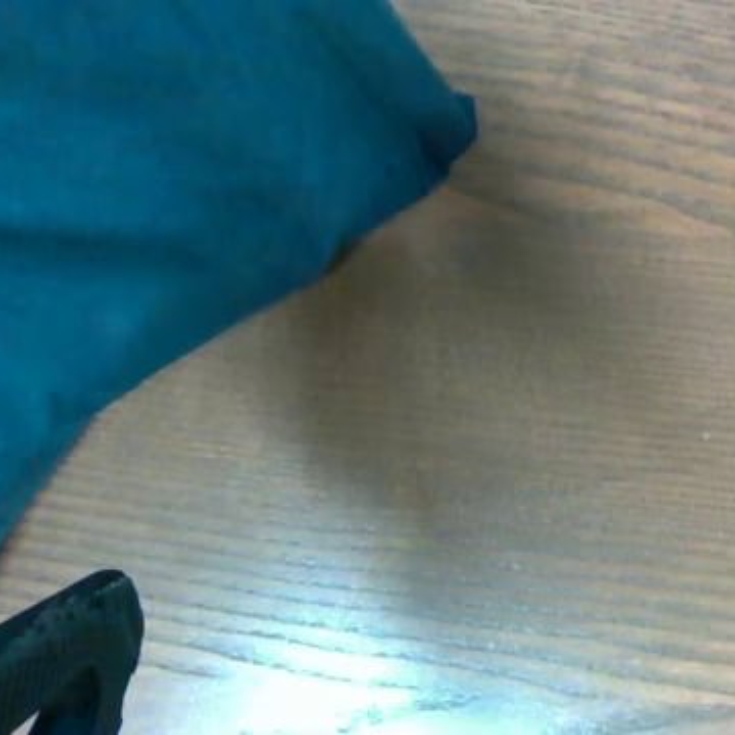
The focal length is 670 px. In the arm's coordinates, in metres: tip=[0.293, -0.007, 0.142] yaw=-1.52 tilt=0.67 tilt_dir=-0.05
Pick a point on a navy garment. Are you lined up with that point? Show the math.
Navy garment: pixel (96, 166)
Going straight down, the gripper lands at: (417, 546)
Gap right in the picture ≈ -0.101 m
Gap up in the picture ≈ 0.114 m
Picture right, in the arm's axes = (cos(yaw), sin(yaw)) = (cos(-1.52), sin(-1.52)) = (0.051, -0.999)
Picture up, in the arm's axes = (-sin(yaw), cos(yaw)) = (0.999, 0.051)
Move = gap right * picture right + gap up * picture up = -0.101 * (0.051, -0.999) + 0.114 * (0.999, 0.051) = (0.109, 0.107) m
Target = tip + move = (0.293, -0.007) + (0.109, 0.107) = (0.402, 0.100) m
Length of the move = sqrt(0.109^2 + 0.107^2) = 0.153 m
Lined up (within 0.02 m)? 0.153 >= 0.02, so no
